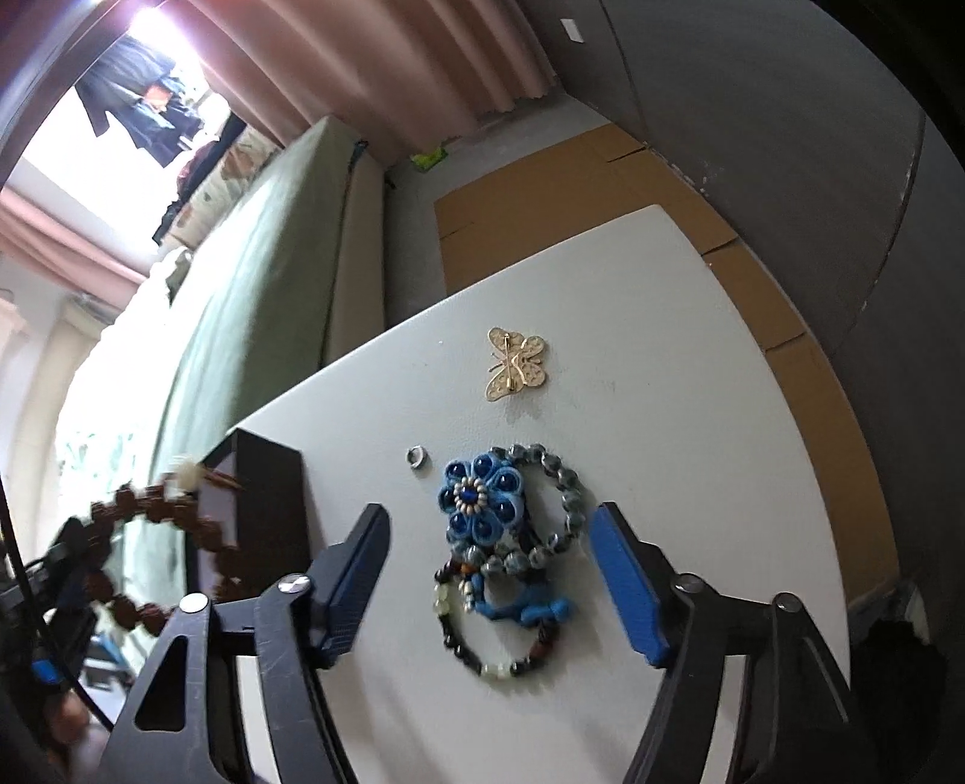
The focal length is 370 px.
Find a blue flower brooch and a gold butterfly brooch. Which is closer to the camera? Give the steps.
Blue flower brooch: at (480, 501), depth ≈ 15.5 cm
Gold butterfly brooch: at (516, 362), depth ≈ 18.4 cm
Comparison: 15.5 < 18.4
Closer to the camera: blue flower brooch
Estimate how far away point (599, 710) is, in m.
0.11
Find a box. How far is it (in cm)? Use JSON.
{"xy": [266, 513], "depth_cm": 19.5}
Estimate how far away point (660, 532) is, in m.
0.13
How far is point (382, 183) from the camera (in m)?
1.13
